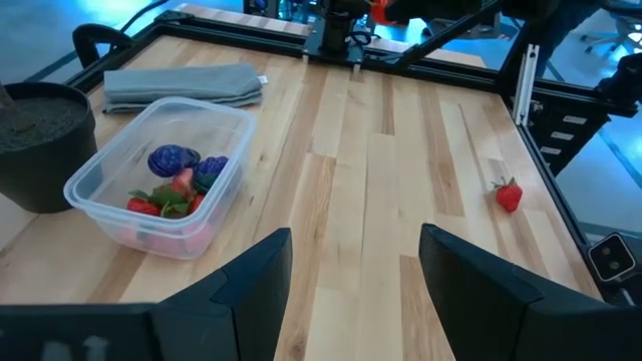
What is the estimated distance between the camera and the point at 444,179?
0.470 m

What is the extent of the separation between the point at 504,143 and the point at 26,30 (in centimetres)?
328.1

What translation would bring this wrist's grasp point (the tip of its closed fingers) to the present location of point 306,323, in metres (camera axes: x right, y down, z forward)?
(-0.027, 0.111, 0.192)

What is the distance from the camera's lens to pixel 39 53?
2.175 metres

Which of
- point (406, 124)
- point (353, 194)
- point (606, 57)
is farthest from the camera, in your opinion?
point (606, 57)

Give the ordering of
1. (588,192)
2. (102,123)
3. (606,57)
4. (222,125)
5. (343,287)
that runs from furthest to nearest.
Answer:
(606,57), (588,192), (102,123), (222,125), (343,287)

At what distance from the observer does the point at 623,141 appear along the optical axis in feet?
7.954

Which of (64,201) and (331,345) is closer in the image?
(331,345)

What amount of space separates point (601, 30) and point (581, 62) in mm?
595

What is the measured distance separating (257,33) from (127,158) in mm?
491

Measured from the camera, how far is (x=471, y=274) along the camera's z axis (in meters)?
0.073

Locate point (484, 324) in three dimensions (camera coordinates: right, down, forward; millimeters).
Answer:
(34, 30, 69)

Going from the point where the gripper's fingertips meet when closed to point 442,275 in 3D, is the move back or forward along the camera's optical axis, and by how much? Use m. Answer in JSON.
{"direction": "back", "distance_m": 0.022}

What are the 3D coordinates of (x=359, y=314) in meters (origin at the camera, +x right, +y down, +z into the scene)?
(0.034, 0.127, 0.314)

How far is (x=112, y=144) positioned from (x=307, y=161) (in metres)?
0.233

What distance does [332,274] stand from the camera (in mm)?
341

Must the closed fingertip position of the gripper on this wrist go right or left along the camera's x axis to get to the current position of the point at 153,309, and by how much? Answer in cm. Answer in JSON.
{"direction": "left", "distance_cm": 3.0}

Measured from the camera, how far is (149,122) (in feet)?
1.172

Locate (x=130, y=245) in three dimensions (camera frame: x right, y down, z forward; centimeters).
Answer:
(-19.4, 6.2, 32.3)

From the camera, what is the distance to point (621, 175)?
2103mm

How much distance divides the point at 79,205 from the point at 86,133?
105mm

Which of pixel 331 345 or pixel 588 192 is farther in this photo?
pixel 588 192

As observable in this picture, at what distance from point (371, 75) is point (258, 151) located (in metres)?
0.333

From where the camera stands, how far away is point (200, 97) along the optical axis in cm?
51.9

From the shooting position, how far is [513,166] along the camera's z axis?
0.512 meters

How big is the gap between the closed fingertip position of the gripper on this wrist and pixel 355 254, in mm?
260
